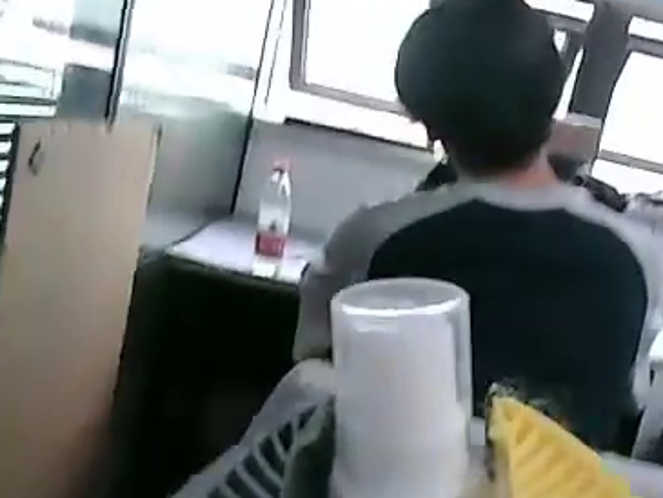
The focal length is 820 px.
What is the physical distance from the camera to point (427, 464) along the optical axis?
0.116 meters

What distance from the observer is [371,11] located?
80.67 inches

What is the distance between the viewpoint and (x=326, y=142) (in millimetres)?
2072

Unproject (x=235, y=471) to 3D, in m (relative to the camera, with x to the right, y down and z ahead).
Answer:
(-0.012, 0.028, 0.104)

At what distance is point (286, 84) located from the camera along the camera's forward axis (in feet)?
7.030

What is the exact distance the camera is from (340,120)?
213.7 cm

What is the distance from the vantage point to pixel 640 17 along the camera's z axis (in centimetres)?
194.1

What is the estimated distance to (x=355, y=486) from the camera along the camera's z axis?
0.389 feet

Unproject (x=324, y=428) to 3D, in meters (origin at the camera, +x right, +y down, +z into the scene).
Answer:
(-0.001, 0.025, 0.116)

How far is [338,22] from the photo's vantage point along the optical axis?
2073mm

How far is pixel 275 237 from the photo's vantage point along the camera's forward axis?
64.77 inches

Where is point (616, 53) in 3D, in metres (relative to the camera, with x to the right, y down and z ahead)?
(0.709, -0.488, 1.980)
